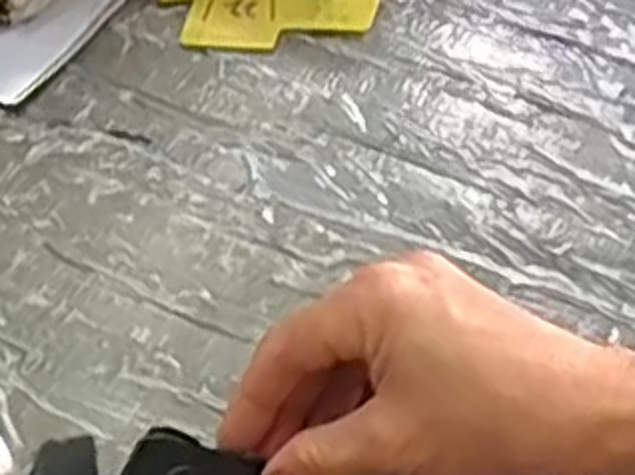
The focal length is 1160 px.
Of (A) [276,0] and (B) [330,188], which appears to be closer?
(B) [330,188]

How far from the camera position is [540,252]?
44.4 centimetres

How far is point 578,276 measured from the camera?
44.0 cm

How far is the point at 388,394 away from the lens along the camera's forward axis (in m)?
0.345

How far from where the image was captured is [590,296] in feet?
1.429

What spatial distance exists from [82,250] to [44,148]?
0.050 metres

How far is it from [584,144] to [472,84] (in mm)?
52

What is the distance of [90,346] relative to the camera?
1.387 ft

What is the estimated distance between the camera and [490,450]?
0.331 meters

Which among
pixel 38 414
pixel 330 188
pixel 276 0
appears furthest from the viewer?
pixel 276 0

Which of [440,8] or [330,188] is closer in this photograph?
[330,188]

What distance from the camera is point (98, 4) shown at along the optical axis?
0.499m

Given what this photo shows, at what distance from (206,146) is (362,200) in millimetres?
67

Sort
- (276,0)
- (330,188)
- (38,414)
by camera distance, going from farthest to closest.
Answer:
(276,0) > (330,188) > (38,414)

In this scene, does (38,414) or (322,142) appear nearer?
(38,414)

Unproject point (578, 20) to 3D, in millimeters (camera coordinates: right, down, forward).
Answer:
(112, -93, 505)

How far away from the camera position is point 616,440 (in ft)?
1.063

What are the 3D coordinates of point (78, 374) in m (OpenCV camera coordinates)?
(-0.086, 0.050, 0.417)

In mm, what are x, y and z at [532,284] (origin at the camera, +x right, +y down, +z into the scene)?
(81, 18, 439)

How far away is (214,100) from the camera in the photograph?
47.9 centimetres

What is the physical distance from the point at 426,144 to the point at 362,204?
0.038 metres

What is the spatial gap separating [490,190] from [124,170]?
0.145 m
